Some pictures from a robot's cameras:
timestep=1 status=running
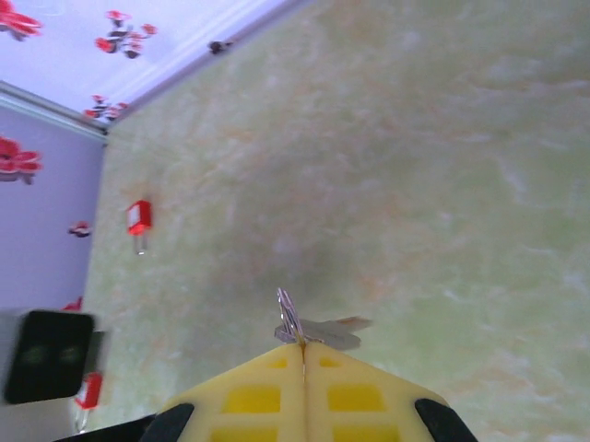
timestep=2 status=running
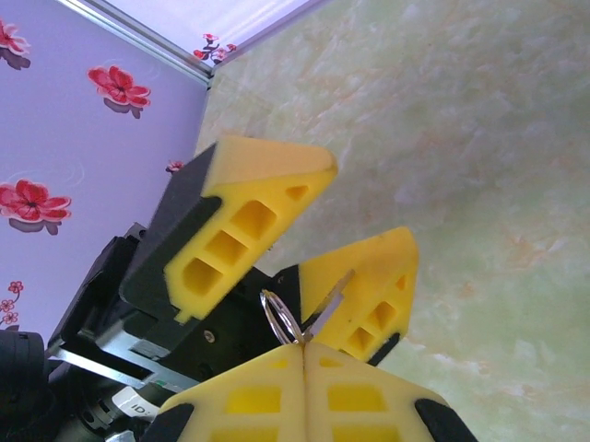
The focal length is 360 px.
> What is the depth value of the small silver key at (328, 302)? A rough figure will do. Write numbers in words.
fourteen centimetres
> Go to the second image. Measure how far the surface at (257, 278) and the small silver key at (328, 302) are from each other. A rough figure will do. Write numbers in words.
five centimetres
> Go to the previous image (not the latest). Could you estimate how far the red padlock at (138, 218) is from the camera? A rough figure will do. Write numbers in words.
fifty-six centimetres
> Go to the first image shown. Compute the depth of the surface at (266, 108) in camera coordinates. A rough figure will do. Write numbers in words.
forty-six centimetres
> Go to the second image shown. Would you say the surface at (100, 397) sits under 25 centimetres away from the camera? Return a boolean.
true
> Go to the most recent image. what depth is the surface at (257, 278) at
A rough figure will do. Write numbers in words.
eighteen centimetres
